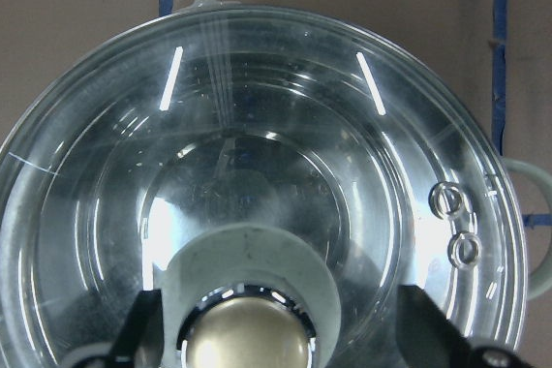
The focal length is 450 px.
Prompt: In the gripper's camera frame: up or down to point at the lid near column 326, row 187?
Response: In the picture, up.

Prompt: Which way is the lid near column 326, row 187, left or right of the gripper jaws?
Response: Right, that's it.

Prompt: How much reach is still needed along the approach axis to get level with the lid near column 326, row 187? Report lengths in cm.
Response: It's 12.9 centimetres.

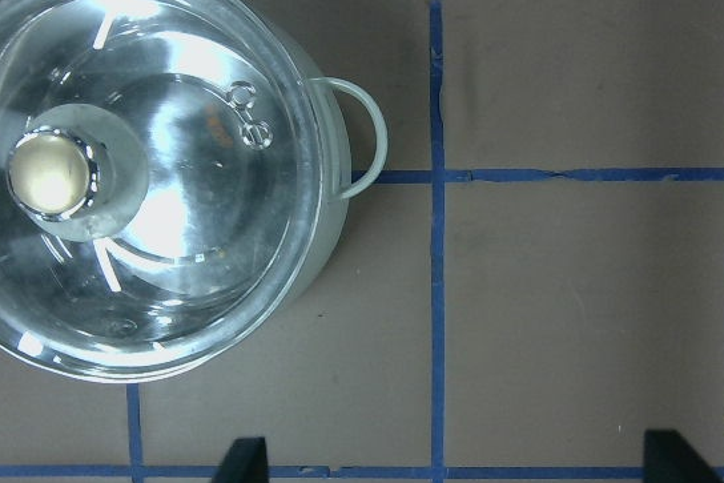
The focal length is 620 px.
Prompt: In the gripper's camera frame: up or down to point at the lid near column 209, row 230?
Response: In the picture, up.

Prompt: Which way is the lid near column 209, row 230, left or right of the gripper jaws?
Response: Left, that's it.

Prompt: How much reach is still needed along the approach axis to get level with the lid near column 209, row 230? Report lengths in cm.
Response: It's 26.1 centimetres.

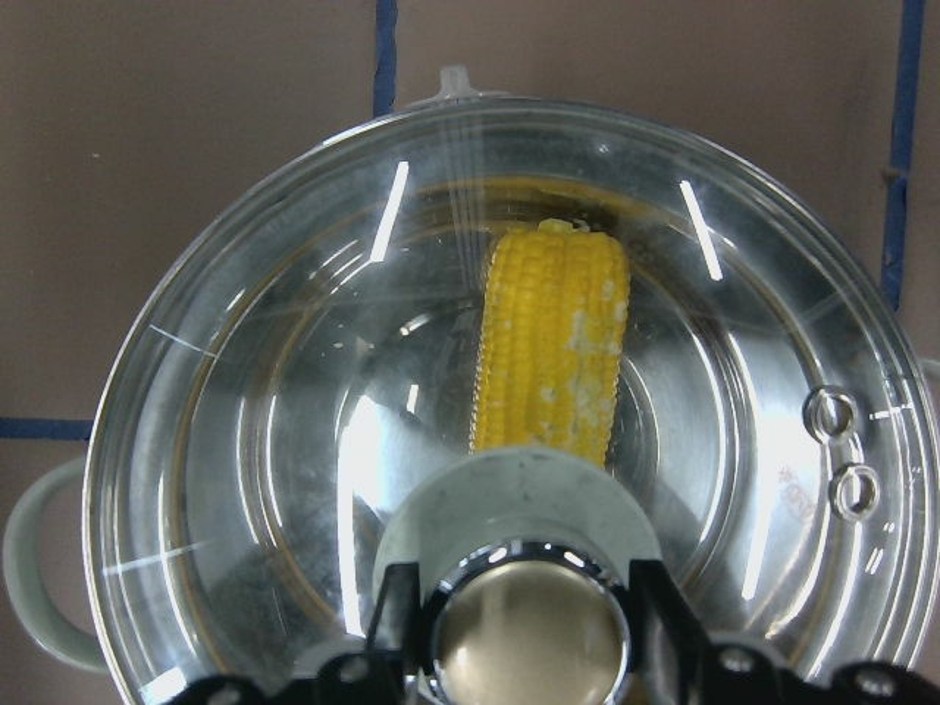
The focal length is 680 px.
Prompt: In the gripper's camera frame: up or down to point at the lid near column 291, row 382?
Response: In the picture, up.

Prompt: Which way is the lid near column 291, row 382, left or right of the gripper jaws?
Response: Left, that's it.

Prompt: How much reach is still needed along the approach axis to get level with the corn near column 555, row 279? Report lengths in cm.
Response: It's 7.7 centimetres.

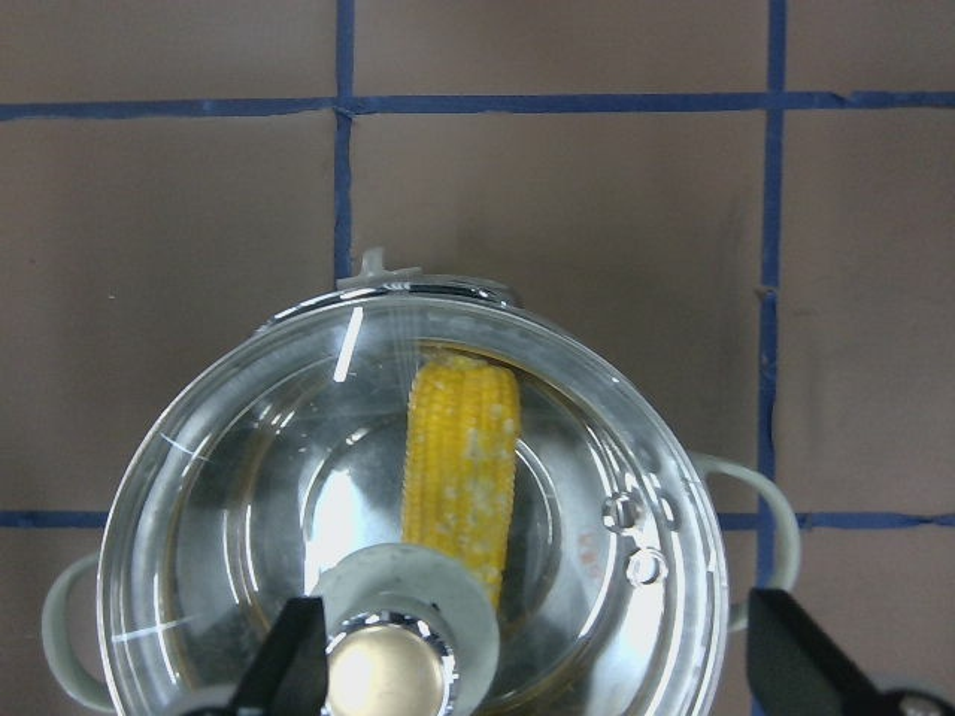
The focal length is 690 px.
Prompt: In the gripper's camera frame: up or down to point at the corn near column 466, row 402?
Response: In the picture, up.

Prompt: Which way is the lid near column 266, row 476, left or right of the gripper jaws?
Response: Left, that's it.

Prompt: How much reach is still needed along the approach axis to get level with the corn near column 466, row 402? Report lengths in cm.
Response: It's 14.6 centimetres.

